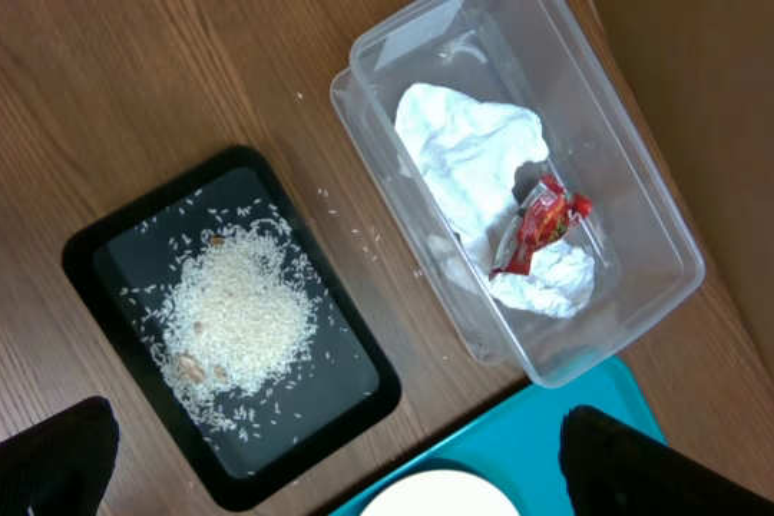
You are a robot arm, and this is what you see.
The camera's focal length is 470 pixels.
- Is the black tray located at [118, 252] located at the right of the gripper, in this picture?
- Nope
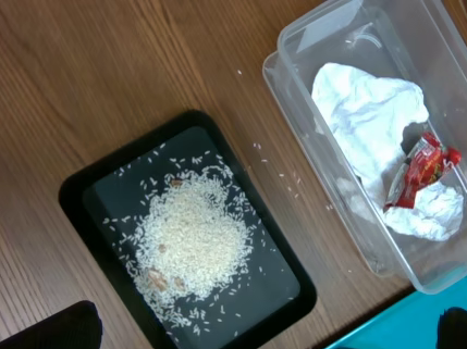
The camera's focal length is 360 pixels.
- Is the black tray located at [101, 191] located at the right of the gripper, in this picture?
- Nope
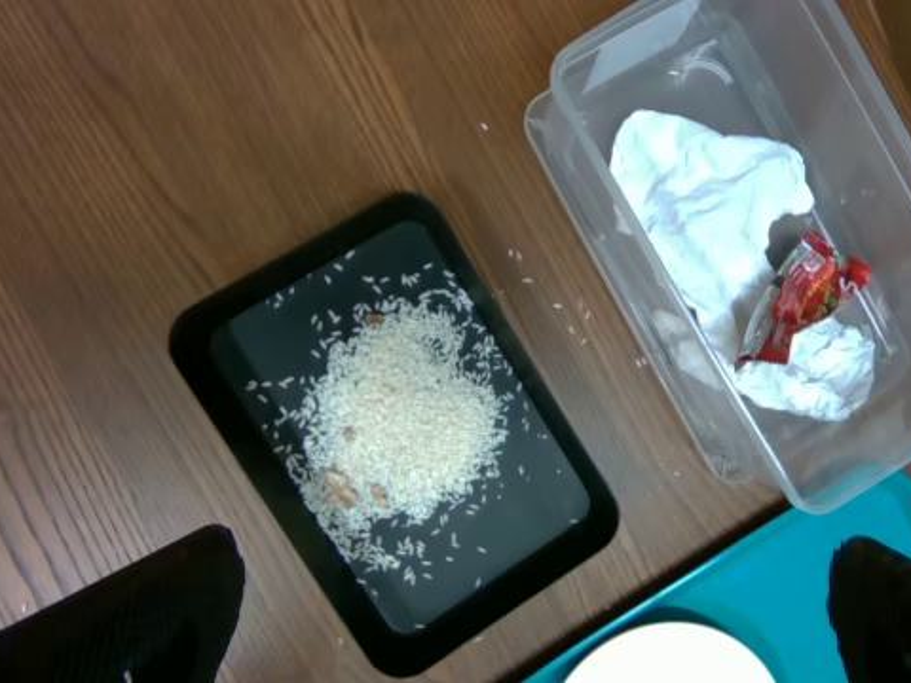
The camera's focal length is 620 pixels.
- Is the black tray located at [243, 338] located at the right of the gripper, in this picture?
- Nope
